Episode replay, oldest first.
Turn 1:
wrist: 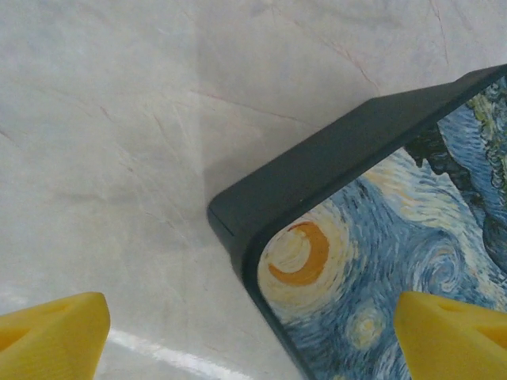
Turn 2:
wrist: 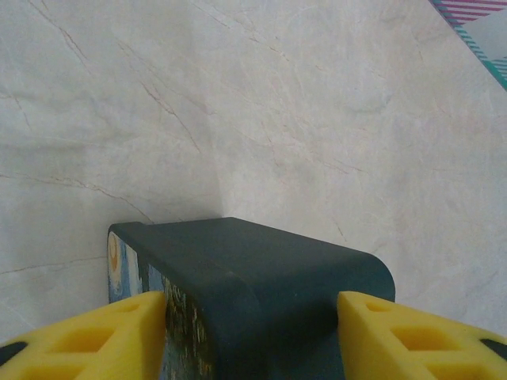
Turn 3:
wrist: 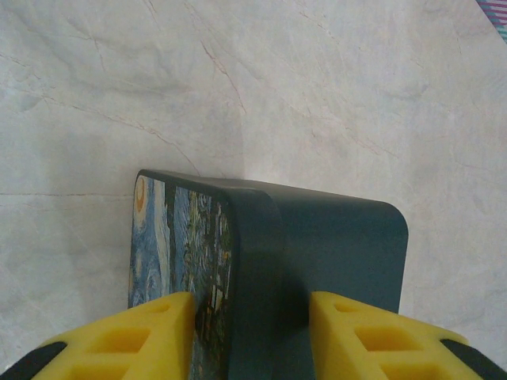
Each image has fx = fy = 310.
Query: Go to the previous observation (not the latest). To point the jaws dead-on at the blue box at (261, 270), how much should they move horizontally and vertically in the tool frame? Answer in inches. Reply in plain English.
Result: Adjust 0.1 inches right and 0.2 inches up.
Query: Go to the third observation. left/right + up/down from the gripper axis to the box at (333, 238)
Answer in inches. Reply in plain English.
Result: 1.0 inches right and 0.7 inches up in the tool frame.
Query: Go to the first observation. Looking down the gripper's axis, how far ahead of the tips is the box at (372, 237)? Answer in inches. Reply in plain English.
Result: 0.6 inches more.
